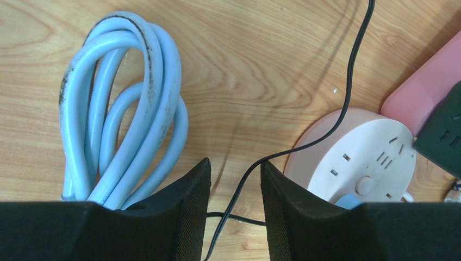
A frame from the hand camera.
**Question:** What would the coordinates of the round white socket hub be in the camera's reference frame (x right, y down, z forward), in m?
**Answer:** 0.084, 0.021, 0.158

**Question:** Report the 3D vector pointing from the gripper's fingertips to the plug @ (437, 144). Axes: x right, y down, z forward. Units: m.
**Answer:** 0.133, -0.011, 0.002

